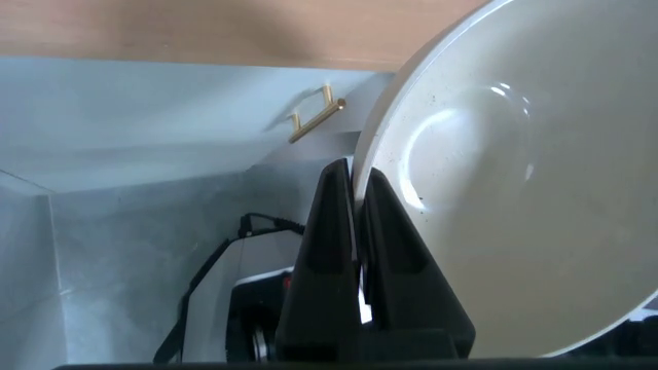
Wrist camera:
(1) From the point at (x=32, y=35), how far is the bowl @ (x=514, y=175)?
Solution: 24 cm
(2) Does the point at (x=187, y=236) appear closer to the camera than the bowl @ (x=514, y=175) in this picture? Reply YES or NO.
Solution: NO
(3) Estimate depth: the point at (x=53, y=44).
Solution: 16 cm
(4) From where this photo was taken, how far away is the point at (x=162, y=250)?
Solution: 85 cm
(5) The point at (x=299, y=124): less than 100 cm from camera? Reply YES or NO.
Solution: YES
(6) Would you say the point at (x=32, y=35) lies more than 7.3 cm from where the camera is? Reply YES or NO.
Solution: YES
